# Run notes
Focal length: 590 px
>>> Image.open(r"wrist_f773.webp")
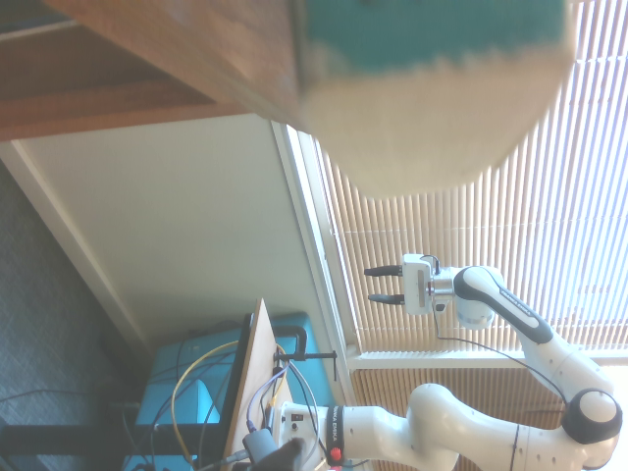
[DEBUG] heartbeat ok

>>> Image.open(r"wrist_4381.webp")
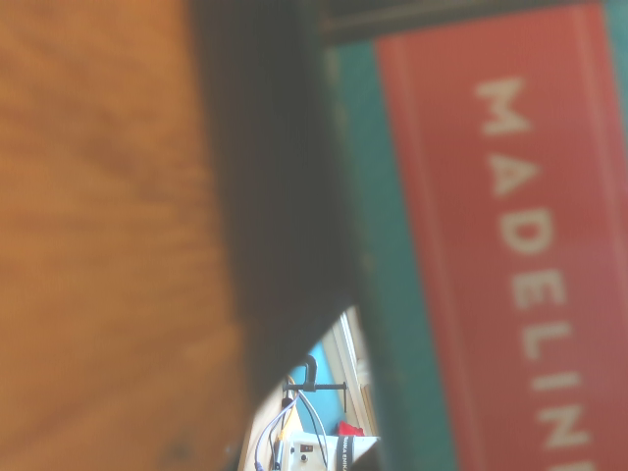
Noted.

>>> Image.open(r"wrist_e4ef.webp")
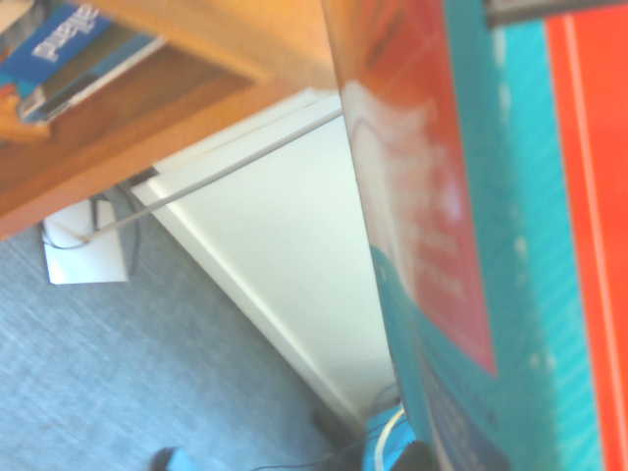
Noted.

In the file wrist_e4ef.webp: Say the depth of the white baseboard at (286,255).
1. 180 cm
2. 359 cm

1

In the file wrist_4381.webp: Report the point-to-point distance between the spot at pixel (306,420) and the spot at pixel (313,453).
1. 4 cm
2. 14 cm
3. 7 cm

2

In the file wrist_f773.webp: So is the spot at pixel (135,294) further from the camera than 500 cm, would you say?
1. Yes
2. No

2

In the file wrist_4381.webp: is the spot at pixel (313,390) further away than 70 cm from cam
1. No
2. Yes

2

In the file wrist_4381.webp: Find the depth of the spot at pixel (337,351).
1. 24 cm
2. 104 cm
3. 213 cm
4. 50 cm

3

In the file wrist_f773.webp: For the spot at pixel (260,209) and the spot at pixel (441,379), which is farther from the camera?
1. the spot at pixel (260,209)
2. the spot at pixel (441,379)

2

